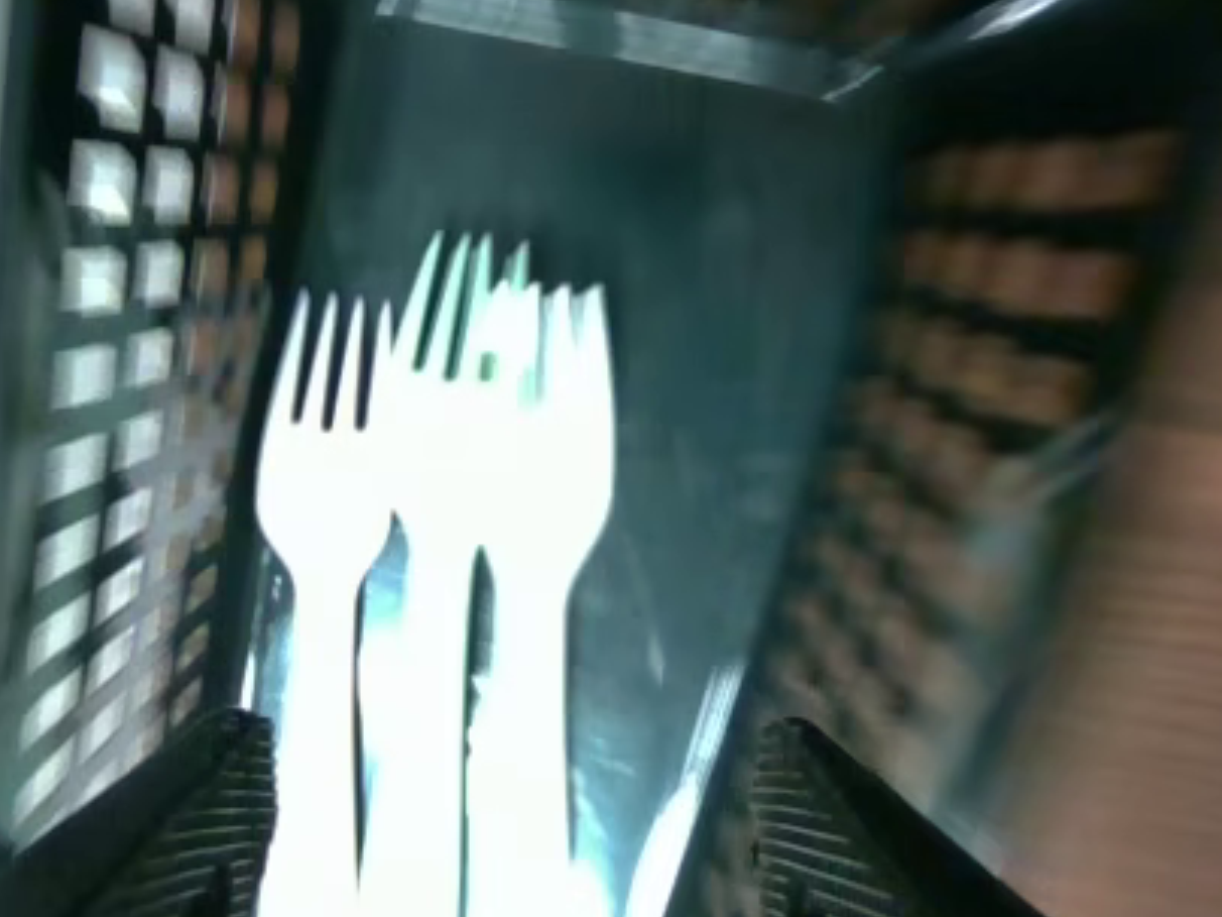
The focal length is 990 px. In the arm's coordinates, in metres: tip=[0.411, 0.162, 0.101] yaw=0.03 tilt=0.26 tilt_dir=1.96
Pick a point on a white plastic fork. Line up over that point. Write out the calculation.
White plastic fork: at (440, 464)
Spot straight below the gripper: (561, 504)
Offset right in the picture: about -0.025 m
Offset up in the picture: about 0.008 m
Picture right, in the arm's axes = (cos(yaw), sin(yaw)) = (cos(0.03), sin(0.03)) = (1.000, 0.030)
Picture up, in the arm's axes = (-sin(yaw), cos(yaw)) = (-0.030, 1.000)
Move = offset right * picture right + offset up * picture up = -0.025 * (1.000, 0.030) + 0.008 * (-0.030, 1.000) = (-0.025, 0.007) m
New position = tip + move = (0.411, 0.162) + (-0.025, 0.007) = (0.386, 0.169) m
Length of the move = sqrt((-0.025)^2 + 0.007^2) = 0.026 m
Lined up before the move (within 0.02 m)? 0.026 >= 0.02, so no
